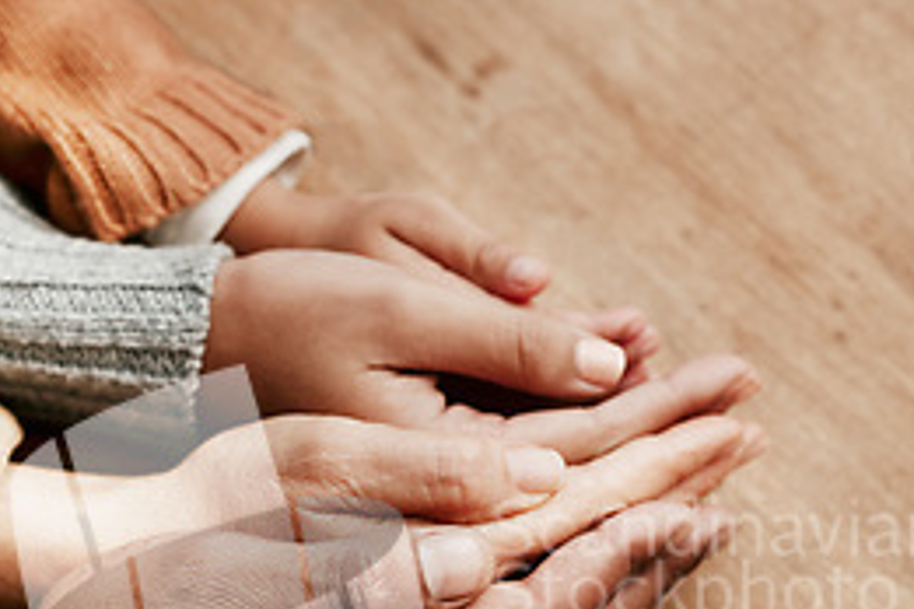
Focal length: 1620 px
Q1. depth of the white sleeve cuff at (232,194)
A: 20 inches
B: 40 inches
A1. A

